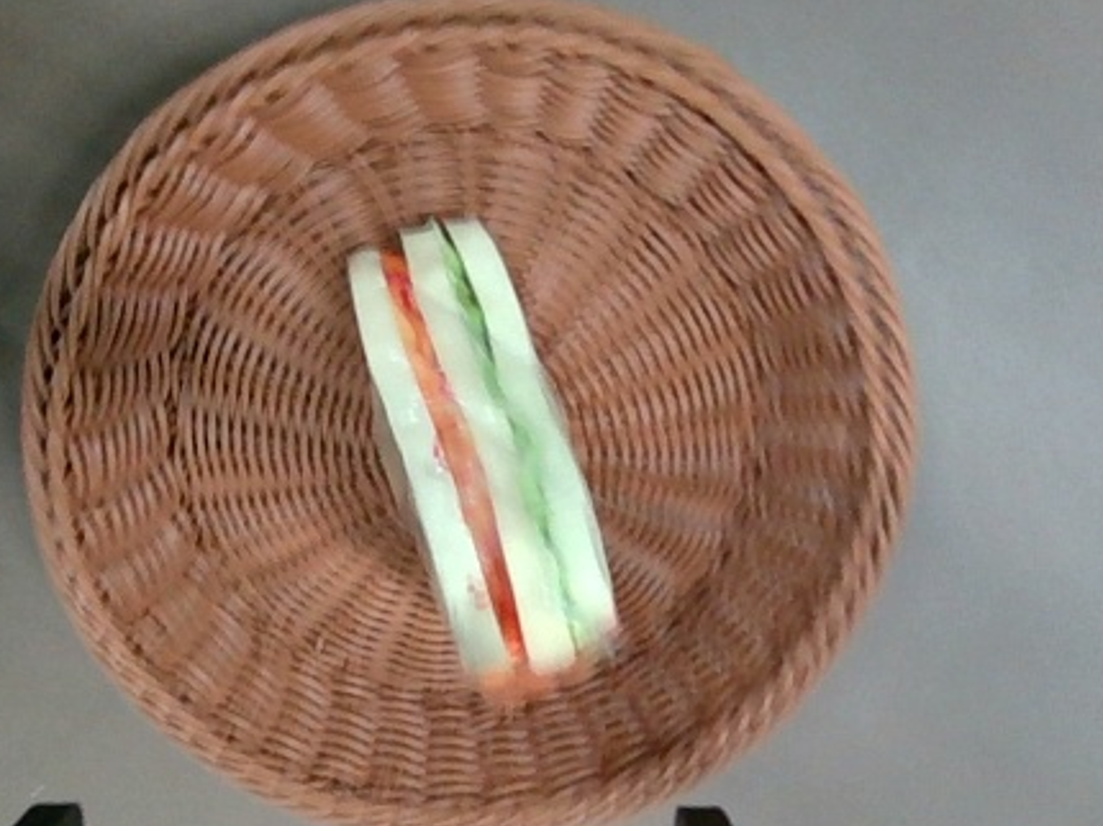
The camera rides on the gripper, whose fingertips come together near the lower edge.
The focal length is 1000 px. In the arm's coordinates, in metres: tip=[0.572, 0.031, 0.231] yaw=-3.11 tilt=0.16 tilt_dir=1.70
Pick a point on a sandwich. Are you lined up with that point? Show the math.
Sandwich: pixel (480, 491)
Going straight down, the gripper lands at: (410, 516)
Error right in the image ≈ 0.020 m
Error up in the image ≈ 0.014 m
Image right, in the arm's axes = (cos(yaw), sin(yaw)) = (cos(-3.11), sin(-3.11)) = (-1.000, -0.032)
Image up, in the arm's axes = (-sin(yaw), cos(yaw)) = (0.032, -1.000)
Move = error right · image right + error up · image up = 0.020 · (-1.000, -0.032) + 0.014 · (0.032, -1.000) = (-0.020, -0.015) m
Target = tip + move = (0.572, 0.031) + (-0.020, -0.015) = (0.552, 0.016) m
Length of the move = √((-0.020)² + (-0.015)²) = 0.025 m
Lined up (within 0.02 m)? 0.025 ≥ 0.02, so no
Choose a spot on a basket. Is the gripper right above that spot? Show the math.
Basket: pixel (175, 539)
Going straight down, the gripper lands at: (410, 516)
Error right in the image ≈ -0.090 m
Error up in the image ≈ -0.029 m
Image right, in the arm's axes = (cos(yaw), sin(yaw)) = (cos(-3.11), sin(-3.11)) = (-1.000, -0.032)
Image up, in the arm's axes = (-sin(yaw), cos(yaw)) = (0.032, -1.000)
Move = error right · image right + error up · image up = -0.090 · (-1.000, -0.032) + (-0.029) · (0.032, -1.000) = (0.089, 0.032) m
Target = tip + move = (0.572, 0.031) + (0.089, 0.032) = (0.661, 0.063) m
Length of the move = √(0.089² + 0.032²) = 0.095 m
Lined up (within 0.02 m)? 0.095 ≥ 0.02, so no
